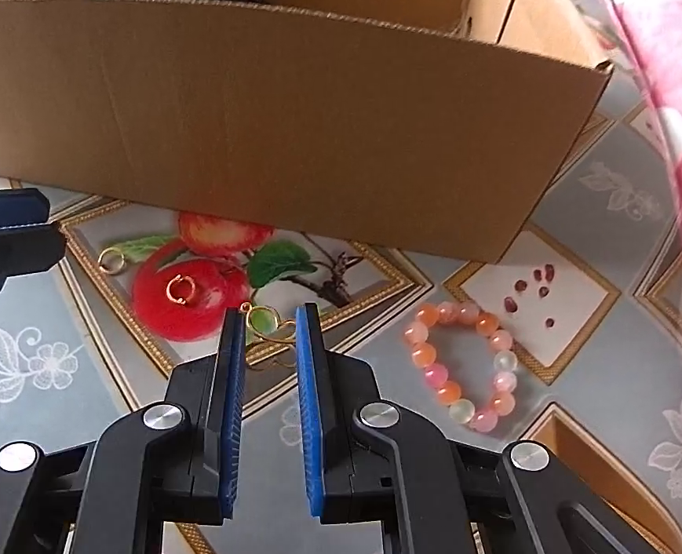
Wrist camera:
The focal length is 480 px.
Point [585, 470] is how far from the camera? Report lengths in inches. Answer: Approximately 6.7 inches.
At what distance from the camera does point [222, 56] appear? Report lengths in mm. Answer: Approximately 139 millimetres.
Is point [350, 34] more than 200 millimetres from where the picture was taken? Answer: No.
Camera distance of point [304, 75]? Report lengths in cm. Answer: Approximately 14.4 centimetres.
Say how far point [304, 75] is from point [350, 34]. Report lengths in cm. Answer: Approximately 2.3 centimetres.
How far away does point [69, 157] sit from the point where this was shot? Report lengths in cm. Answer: Approximately 19.3 centimetres.
